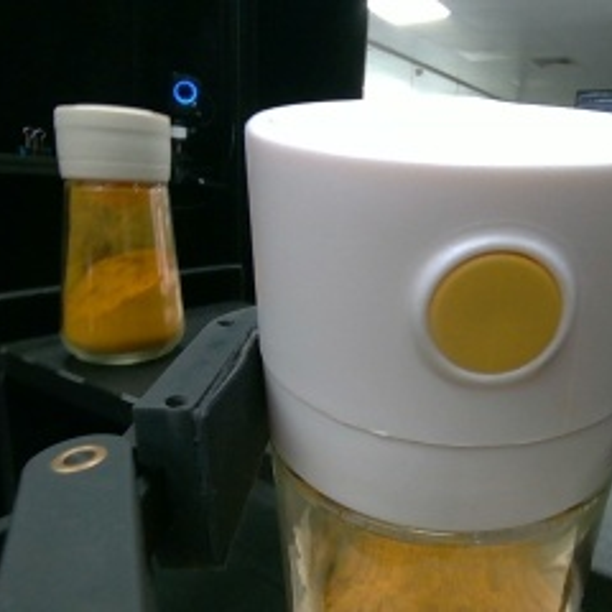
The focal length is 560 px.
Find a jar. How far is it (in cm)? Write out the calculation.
Location: (123, 312)
Endpoints: (114, 109), (123, 363)
Size in the image = √((123 - 114)² + (363 - 109)²) = 254 px
Physical size ≈ 12.4 cm
Depth = focal length · physical size / size in the image = 560 · 12.4 / 254 = 27.3 cm
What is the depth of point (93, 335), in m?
0.274
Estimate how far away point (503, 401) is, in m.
0.067
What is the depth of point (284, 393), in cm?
7.7
